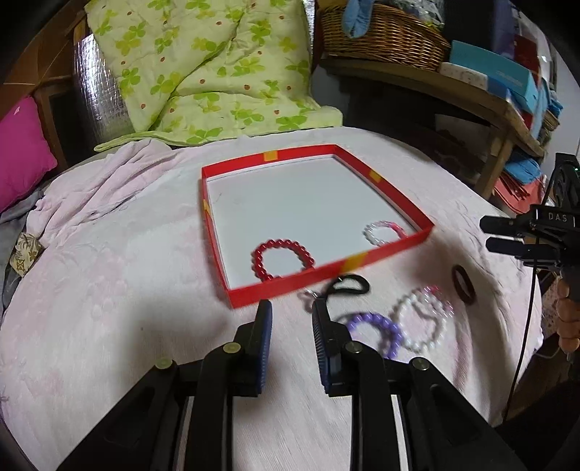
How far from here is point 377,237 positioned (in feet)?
0.864

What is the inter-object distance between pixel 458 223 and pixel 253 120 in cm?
64.0

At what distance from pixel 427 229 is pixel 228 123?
2.015 ft

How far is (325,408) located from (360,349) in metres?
0.112

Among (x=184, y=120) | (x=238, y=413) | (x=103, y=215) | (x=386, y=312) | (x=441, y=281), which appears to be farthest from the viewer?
(x=184, y=120)

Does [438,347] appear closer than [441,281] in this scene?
Yes

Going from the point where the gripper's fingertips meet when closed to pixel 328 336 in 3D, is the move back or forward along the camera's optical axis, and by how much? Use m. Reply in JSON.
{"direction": "back", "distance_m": 0.045}

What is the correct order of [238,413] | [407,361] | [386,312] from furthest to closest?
1. [386,312]
2. [407,361]
3. [238,413]

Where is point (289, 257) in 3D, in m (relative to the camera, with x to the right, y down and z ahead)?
(0.000, 0.009, 0.239)

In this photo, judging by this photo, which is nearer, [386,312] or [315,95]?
[386,312]

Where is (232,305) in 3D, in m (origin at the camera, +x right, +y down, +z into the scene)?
(-0.052, 0.052, 0.195)

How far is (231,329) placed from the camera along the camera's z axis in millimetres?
191

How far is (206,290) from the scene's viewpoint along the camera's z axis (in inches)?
8.67

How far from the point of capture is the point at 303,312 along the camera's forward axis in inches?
7.95

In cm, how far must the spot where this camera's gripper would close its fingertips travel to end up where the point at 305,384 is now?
8.1

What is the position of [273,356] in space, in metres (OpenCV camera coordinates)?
(-0.014, 0.092, 0.174)

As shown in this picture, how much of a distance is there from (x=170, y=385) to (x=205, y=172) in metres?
0.360

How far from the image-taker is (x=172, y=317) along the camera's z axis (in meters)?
0.197

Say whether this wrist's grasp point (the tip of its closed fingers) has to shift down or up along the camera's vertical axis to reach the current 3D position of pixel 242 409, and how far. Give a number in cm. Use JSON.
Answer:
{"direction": "down", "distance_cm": 9.4}

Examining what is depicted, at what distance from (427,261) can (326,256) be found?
0.137 metres

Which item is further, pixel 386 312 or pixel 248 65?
pixel 248 65

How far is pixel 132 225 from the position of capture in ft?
0.970

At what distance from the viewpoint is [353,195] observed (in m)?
0.328

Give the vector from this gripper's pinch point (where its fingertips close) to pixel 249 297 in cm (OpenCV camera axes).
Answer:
(-3.6, 0.9, 6.5)

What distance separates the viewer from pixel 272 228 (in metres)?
0.272

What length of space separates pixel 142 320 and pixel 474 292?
0.390m

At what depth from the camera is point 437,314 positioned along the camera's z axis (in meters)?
0.190
